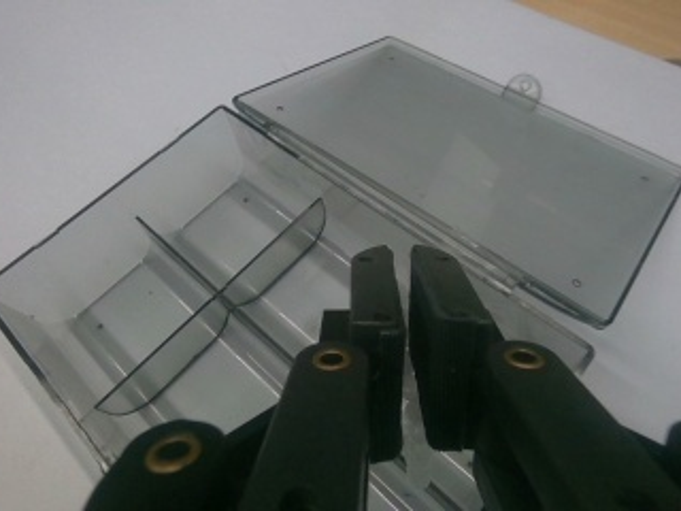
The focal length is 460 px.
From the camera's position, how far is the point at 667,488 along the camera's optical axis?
4.5cm

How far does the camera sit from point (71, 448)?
0.610 ft

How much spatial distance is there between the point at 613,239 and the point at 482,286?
85 mm

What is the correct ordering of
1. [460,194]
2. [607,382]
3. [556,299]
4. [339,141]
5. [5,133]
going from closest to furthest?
[556,299]
[607,382]
[460,194]
[339,141]
[5,133]

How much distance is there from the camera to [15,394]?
0.200 meters

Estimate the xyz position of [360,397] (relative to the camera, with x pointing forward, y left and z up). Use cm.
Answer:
(6.2, -0.3, -1.9)

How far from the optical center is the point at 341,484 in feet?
0.157

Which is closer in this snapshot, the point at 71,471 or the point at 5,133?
the point at 71,471

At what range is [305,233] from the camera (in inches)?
8.13

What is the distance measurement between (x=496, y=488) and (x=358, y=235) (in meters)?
0.145

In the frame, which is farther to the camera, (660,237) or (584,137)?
(584,137)

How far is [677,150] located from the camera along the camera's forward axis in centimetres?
22.4

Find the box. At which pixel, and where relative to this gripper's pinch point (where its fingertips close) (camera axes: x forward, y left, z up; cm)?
[39, 320], offset (8.7, 14.0, -2.1)

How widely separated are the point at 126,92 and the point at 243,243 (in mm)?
150

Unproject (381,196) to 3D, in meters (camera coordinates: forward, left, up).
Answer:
(0.178, -0.016, 0.023)

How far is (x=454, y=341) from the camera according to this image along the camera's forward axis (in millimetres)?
74

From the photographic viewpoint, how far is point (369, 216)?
0.183m
